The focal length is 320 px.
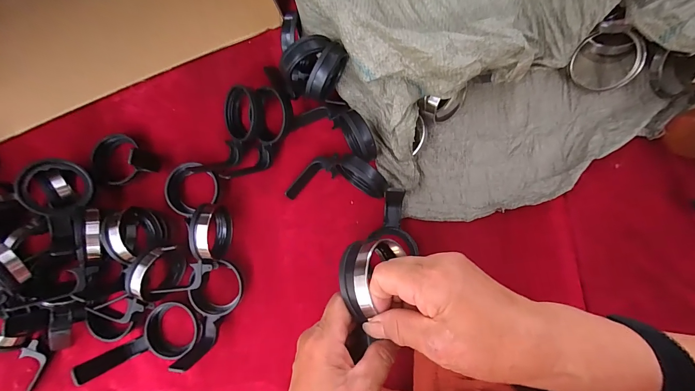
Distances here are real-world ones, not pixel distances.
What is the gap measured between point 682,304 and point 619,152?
19.2 centimetres

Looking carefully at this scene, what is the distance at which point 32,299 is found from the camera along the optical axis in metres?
0.397

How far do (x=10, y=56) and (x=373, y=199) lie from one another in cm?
72.3

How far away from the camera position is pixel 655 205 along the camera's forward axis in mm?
388

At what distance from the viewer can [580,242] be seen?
1.305 ft

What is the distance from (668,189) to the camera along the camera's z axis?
38.6cm

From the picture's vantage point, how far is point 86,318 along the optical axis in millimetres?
419

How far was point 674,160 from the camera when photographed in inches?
15.15

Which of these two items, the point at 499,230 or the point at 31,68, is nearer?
the point at 499,230

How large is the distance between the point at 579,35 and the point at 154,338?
0.623m

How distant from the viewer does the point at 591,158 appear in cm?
38.5

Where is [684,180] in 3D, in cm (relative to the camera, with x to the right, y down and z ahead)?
(40.6, -1.8, 38.1)

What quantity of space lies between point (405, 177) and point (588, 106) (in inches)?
10.14

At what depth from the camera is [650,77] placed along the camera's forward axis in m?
0.413

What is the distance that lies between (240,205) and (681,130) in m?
0.550

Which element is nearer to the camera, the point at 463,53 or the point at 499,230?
the point at 463,53

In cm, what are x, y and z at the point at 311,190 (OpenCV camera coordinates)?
(-4.9, -0.7, 42.8)

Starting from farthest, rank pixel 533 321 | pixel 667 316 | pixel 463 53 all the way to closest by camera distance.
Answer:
1. pixel 667 316
2. pixel 463 53
3. pixel 533 321

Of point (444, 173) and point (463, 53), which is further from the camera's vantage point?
point (444, 173)

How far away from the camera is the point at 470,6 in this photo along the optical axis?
347mm

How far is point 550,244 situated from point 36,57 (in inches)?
37.87

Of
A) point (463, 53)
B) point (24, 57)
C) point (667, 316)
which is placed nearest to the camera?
point (463, 53)

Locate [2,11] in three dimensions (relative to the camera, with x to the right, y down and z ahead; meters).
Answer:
(-0.610, -0.325, 0.560)
